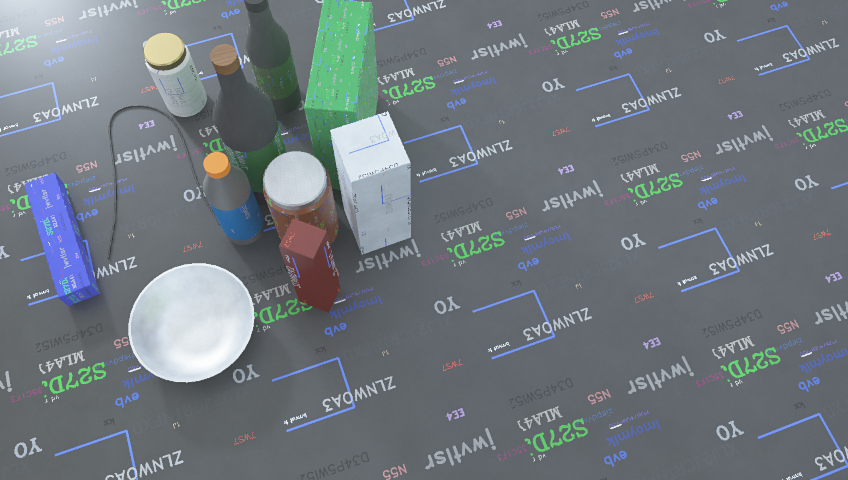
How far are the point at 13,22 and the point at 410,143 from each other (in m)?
0.673

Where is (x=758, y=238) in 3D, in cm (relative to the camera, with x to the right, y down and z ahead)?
(47.7, -0.2, 116.0)

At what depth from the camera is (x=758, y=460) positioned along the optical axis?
1.032 m

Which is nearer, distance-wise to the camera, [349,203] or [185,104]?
[349,203]

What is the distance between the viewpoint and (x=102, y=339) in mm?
1087

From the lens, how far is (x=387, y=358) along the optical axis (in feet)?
3.548

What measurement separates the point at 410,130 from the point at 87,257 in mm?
496

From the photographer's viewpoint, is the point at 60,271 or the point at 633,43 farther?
the point at 633,43

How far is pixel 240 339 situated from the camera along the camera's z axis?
3.518 feet

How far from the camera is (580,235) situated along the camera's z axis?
1158mm

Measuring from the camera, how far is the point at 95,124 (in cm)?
122.4

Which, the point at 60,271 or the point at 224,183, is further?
the point at 60,271

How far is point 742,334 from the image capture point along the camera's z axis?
3.611 feet

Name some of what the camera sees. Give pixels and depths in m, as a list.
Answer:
- bottle (245, 120): 0.987 m
- bowl (191, 322): 1.094 m

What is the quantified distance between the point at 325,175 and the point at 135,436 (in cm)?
41.2

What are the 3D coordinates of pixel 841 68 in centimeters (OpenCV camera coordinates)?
(65.8, -27.0, 128.2)

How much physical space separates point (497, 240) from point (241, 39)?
1.725 ft

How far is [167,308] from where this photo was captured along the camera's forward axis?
1.098 metres
